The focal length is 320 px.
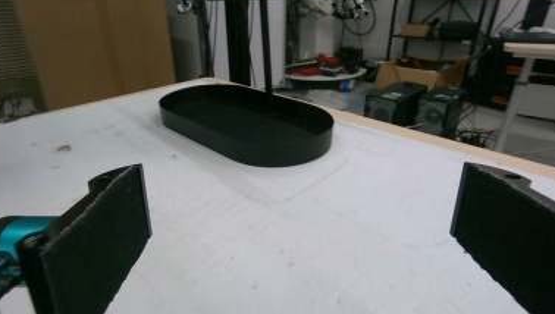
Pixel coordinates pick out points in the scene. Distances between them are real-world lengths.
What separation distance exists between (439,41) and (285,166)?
121.43 inches

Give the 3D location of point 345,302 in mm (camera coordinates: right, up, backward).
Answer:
(44, -94, -204)

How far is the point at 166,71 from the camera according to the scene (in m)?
2.04

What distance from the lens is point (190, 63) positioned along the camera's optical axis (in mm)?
2387

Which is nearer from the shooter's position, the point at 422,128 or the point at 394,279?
the point at 394,279

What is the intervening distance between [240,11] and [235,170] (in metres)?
1.25

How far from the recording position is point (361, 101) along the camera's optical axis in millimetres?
2697

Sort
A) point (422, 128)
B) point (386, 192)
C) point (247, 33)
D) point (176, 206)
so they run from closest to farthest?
point (176, 206) → point (386, 192) → point (247, 33) → point (422, 128)

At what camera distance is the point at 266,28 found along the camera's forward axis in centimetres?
45.2

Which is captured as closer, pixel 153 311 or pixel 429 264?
pixel 153 311

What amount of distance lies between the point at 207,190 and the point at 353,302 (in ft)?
0.58

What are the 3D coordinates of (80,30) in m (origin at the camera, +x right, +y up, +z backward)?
(-1.060, 0.681, -1.672)

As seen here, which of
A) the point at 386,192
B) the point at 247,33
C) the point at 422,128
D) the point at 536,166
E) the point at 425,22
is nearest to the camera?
the point at 386,192

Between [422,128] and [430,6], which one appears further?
[430,6]

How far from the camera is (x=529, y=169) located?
392 millimetres

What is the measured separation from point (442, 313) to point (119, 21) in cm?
202.8

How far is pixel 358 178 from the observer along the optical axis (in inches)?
13.48

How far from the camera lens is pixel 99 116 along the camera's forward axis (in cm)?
52.2

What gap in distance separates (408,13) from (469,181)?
3.49 metres

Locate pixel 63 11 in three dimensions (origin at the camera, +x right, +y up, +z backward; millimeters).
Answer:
(-1105, 755, -1609)

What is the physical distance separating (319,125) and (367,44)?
3.24 meters

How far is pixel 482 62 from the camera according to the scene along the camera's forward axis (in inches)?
95.33

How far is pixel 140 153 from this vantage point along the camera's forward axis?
1.306 ft
